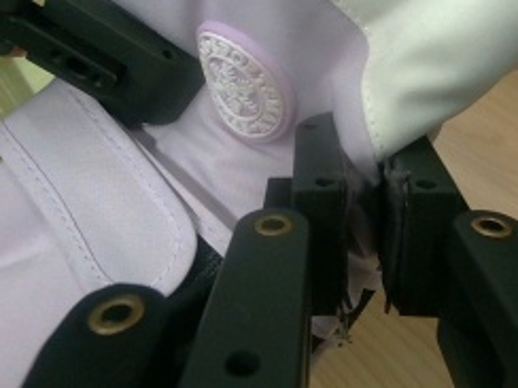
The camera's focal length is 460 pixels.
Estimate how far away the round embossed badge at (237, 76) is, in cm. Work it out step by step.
Physical span ≈ 2.9 cm
Endpoints: (202, 24), (277, 135)
Span in pixels = sqrt((277 - 202)^2 + (135 - 24)^2) = 134 px
Distance = focal length * physical span / span in pixels = 460 * 2.9 / 134 = 10.0 cm
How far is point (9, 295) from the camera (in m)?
0.10
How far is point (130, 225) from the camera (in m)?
0.10
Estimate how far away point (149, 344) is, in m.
0.05
